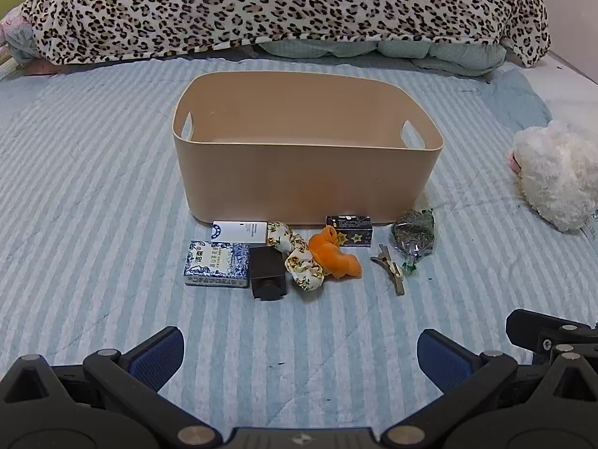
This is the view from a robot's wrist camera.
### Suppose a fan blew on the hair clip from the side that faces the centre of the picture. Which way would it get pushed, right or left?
right

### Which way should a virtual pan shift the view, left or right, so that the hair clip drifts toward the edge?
left

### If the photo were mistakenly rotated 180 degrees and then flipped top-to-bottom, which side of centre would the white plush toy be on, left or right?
left

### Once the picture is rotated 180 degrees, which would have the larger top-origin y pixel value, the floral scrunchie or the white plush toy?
the white plush toy

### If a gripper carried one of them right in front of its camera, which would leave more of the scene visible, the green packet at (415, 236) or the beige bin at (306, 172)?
the green packet

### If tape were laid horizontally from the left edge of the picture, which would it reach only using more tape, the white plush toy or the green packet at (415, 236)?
the white plush toy

